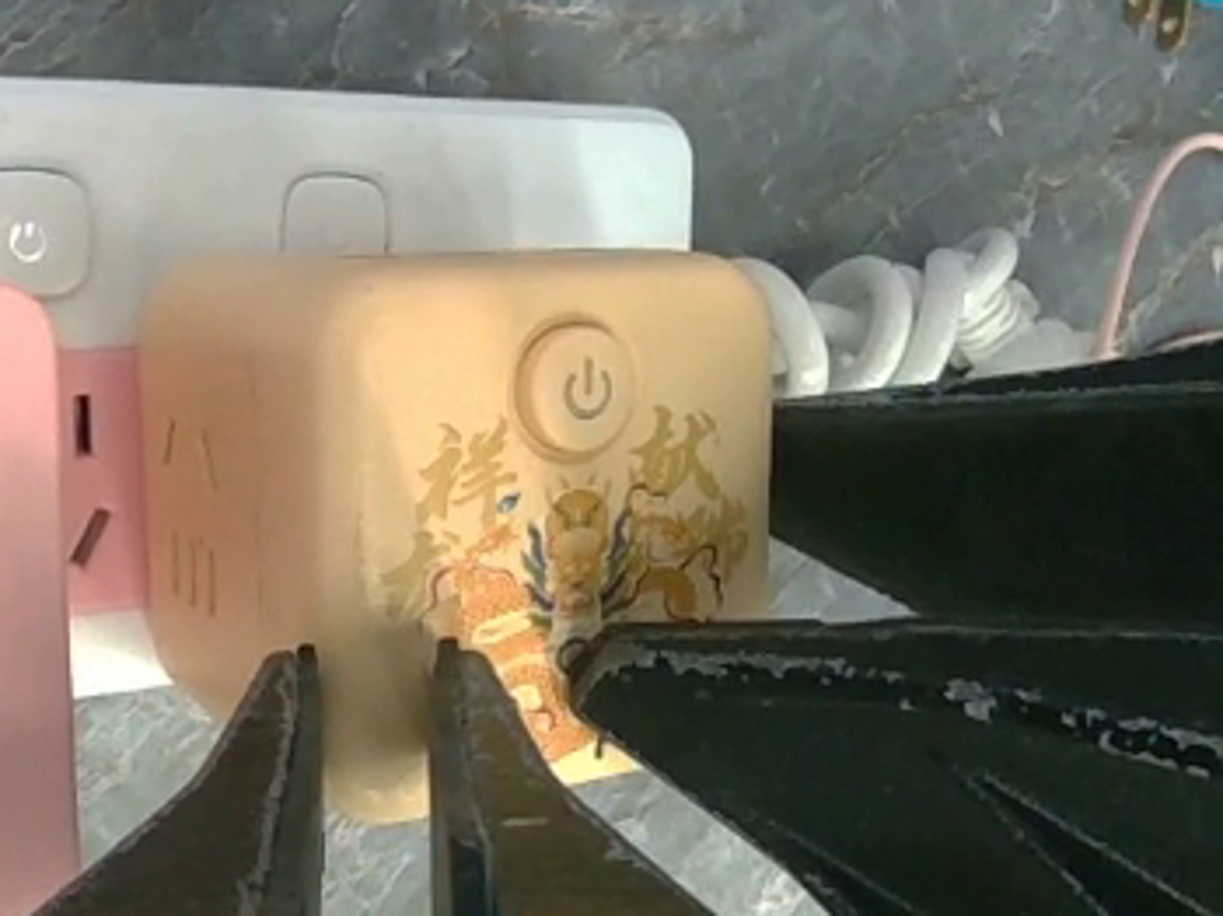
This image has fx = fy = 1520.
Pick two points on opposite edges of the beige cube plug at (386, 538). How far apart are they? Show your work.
Actual span ≈ 7.2 cm
Opposite edges: (147, 543), (766, 532)
Apparent span = √((766 - 147)² + (543 - 532)²) = 619 px
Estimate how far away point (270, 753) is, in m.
0.113
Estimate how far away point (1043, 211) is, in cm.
30.7
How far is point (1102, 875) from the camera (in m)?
0.129
